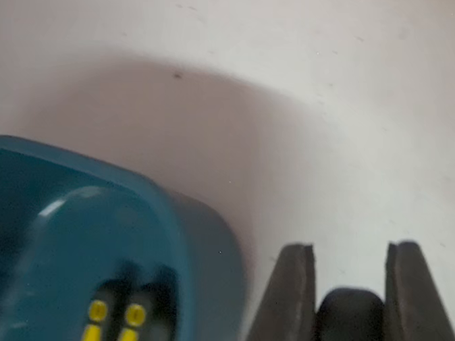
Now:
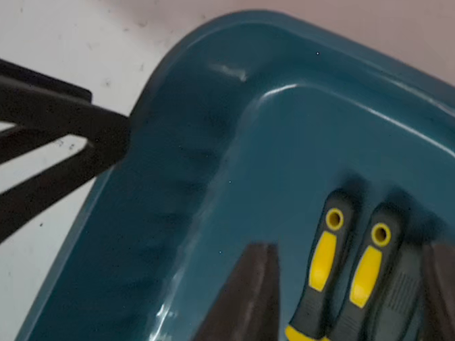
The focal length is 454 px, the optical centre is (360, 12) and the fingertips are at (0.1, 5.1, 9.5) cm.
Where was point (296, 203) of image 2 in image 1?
[75, 302]
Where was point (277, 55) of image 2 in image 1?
[44, 167]
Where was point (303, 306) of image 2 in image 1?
out of view
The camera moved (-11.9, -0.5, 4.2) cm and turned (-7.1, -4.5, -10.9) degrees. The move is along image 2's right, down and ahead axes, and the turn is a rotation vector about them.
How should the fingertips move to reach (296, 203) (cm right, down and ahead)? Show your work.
Same point in image 1: (75, 302)
Lens distortion: small
Corrected for the turn = (75, 302) rotated by (7.1, 4.5, 10.9) degrees = (98, 169)
Parallax in x = 98 − 296 = -198 px
Pixels from centre = 98 − 360 = -262 px
Depth = (focal length × move right − pixels from centre × move ahead) / parallax = (454 × (-11.9) − (-262) × 4.2) / (-198) = (-5402.6 − (-1100.4)) / (-198) = -4302.2 / (-198) = 21.7 cm
Right of the camera ≈ -3.1 cm
Down from the camera ≈ 8.5 cm
Offset = (right, down, depth) − fingertips = (-3.1, 8.5, 21.7) − (0.1, 5.1, 9.5) = (-3.2, 3.4, 12.2) cm
Between the fingers? no
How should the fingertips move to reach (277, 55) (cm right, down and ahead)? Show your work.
Same point in image 1: (44, 167)
Lens distortion: small
Corrected for the turn = (44, 167) rotated by (7.1, 4.5, 10.9) degrees = (85, 47)
Parallax in x = 85 − 277 = -192 px
Pixels from centre = 85 − 360 = -275 px
Depth = (focal length × move right − pixels from centre × move ahead) / parallax = (454 × (-11.9) − (-275) × 4.2) / (-192) = (-5402.6 − (-1155)) / (-192) = -4247.6 / (-192) = 22.1 cm
Right of the camera ≈ -4.0 cm
Down from the camera ≈ 1.9 cm
Offset = (right, down, depth) − fingertips = (-4.0, 1.9, 22.1) − (0.1, 5.1, 9.5) = (-4.1, -3.2, 12.6) cm
Between the fingers? no
